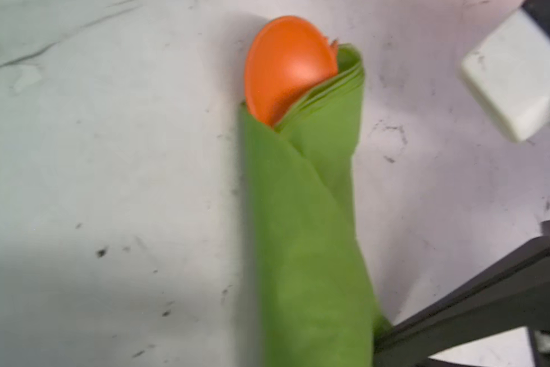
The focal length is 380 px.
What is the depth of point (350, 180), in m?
0.163
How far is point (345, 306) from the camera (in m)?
0.137
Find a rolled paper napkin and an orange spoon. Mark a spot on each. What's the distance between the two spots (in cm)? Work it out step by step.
Rolled paper napkin: at (308, 278), depth ≈ 13.2 cm
Orange spoon: at (288, 64), depth ≈ 14.2 cm
Offset in the image plane ≈ 7.4 cm
Depth offset = 14.2 - 13.2 = 1.0 cm
Straight-line distance = √(offset in the image plane² + depth offset²) = √(7.4² + 1.0²) = 7.5 cm
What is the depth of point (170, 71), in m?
0.139
